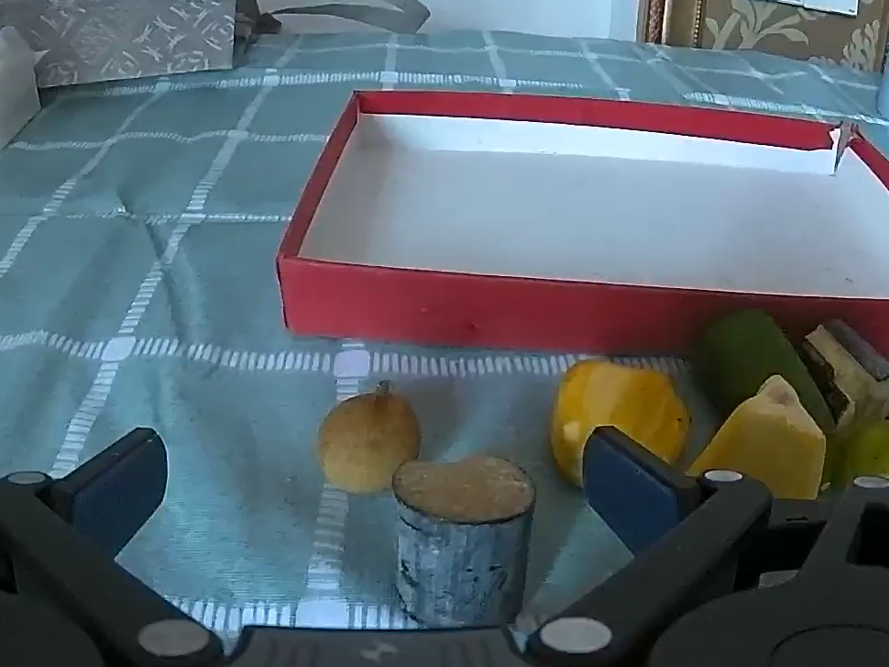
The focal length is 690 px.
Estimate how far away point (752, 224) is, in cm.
32.2
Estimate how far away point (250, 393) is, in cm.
23.1
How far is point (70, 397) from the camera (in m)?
0.23
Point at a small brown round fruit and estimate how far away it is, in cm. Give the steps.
Position in the image: (370, 432)
Opposite edges: (320, 466), (417, 419)
Size in pixels = sqrt((417 - 320)**2 + (466 - 419)**2) = 108 px
Physical size ~ 3.1 cm
Distance = focal length * physical size / size in pixels = 690 * 3.1 / 108 = 19.8 cm
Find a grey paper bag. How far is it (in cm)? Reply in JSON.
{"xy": [131, 2], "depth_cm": 50.0}
